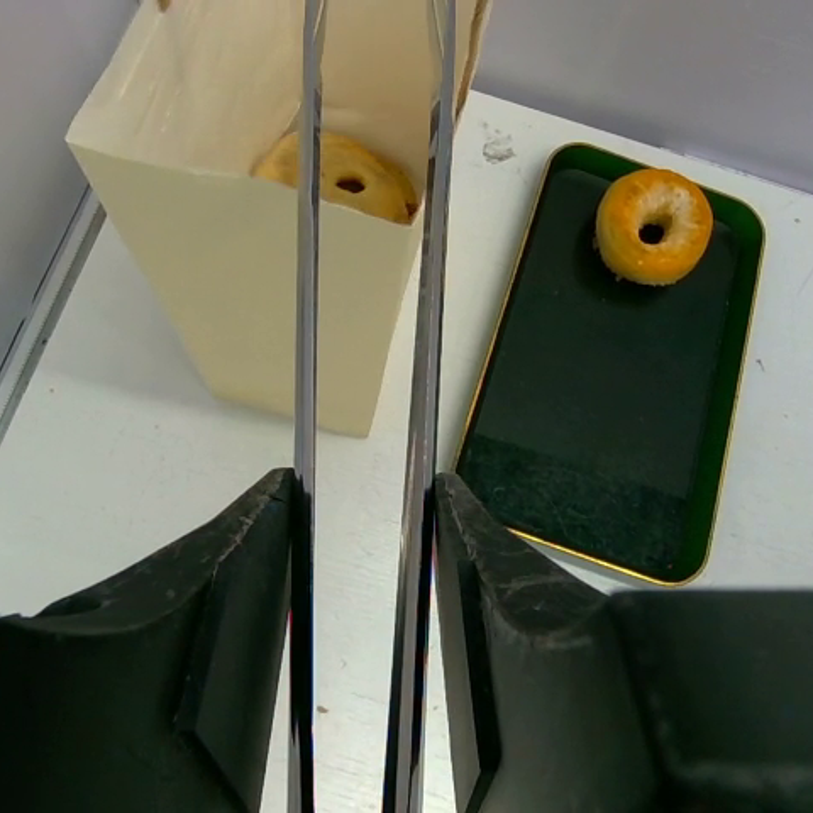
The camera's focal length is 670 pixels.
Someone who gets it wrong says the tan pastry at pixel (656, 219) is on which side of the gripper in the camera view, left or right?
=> left
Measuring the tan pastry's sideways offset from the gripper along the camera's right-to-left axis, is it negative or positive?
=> negative
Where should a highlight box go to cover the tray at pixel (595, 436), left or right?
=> right
